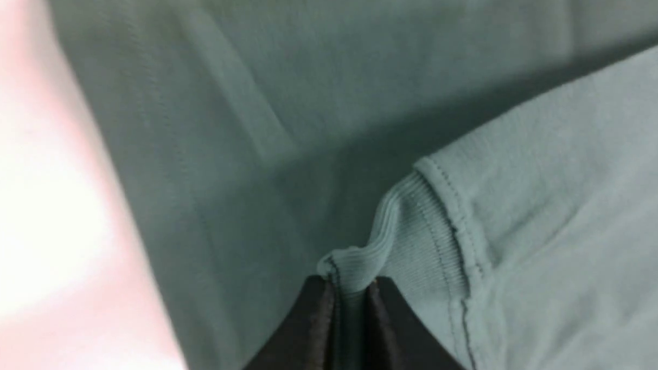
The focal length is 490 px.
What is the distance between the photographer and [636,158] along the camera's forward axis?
0.152m

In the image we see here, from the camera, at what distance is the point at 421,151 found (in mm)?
154

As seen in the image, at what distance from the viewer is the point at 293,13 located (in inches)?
5.56

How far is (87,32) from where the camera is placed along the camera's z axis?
14.6 cm

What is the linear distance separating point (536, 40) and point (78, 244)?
16.2cm

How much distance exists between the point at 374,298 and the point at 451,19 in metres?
0.088

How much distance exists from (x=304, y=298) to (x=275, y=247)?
0.196 ft

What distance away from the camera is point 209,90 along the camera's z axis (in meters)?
0.148

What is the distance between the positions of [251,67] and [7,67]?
0.074m

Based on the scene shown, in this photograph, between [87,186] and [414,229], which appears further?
[87,186]

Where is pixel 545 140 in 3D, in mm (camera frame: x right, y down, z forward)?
(65, -13, 147)

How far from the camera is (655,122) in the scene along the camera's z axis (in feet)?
0.494

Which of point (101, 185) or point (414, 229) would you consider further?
point (101, 185)

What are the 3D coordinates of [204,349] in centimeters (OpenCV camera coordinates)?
(-4.3, 5.7, 17.1)

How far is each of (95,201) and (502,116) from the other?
13.2 centimetres

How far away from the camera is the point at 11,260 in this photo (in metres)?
0.169

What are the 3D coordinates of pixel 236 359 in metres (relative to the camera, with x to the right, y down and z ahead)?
(-0.032, 0.061, 0.171)

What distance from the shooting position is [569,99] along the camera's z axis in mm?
148

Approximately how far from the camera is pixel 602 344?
171 mm

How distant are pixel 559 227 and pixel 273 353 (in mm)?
110
